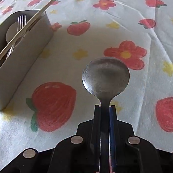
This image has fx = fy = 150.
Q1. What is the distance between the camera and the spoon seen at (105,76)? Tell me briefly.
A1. It's about 136 millimeters away.

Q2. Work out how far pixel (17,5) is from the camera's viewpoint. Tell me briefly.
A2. That's 473 millimeters.

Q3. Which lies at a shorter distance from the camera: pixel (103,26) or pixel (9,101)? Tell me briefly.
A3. Pixel (9,101) is closest.

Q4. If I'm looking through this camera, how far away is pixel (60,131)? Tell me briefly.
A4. Looks like 193 millimeters.

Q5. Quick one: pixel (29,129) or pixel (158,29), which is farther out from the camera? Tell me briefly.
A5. Pixel (158,29) is farther.

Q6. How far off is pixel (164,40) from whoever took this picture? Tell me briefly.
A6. 235 millimeters.

